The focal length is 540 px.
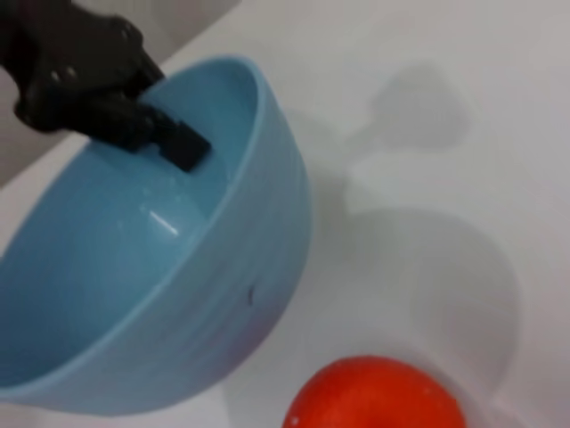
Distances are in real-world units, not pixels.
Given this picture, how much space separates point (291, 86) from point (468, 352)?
0.29 metres

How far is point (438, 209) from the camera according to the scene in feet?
0.94

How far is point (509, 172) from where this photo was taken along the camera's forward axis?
283 mm

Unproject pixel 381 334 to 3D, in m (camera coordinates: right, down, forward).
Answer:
(0.042, 0.055, 0.251)

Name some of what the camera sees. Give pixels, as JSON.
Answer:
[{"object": "orange", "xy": [374, 399]}, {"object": "bowl", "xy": [178, 294]}]

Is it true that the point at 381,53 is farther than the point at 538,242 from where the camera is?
Yes

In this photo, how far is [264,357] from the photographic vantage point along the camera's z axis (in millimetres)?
274

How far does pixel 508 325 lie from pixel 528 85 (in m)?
0.16

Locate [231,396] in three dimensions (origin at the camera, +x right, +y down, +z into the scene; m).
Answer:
(-0.029, 0.089, 0.267)

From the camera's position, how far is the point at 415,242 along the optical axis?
10.97 inches

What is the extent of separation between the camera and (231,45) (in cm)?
57.5

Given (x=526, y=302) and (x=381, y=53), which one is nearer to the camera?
(x=526, y=302)

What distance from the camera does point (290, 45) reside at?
1.681 ft

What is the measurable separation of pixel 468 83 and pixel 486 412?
0.22m

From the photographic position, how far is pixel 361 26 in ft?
1.55

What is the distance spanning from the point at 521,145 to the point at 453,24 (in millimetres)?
154

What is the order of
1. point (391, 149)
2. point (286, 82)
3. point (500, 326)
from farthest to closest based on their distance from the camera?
point (286, 82) → point (391, 149) → point (500, 326)

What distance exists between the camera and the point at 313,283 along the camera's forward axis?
11.47 inches
